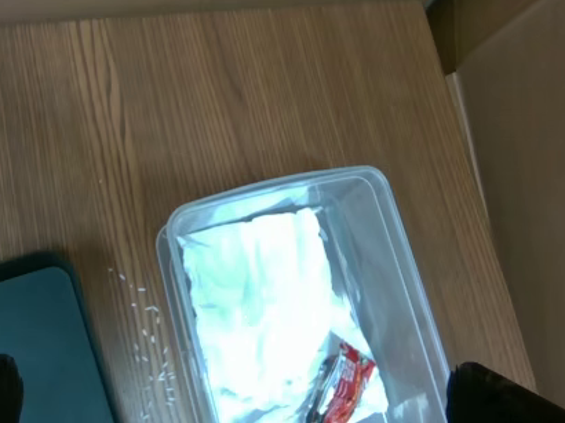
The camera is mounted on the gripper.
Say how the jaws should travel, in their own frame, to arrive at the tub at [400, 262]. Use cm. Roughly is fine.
Right 13cm, down 12cm and forward 24cm.
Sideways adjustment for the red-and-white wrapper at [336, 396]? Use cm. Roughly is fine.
Right 9cm.
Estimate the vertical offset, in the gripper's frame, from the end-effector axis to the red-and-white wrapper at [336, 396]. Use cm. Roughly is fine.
Down 24cm.
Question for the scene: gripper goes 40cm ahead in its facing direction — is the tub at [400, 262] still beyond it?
No.
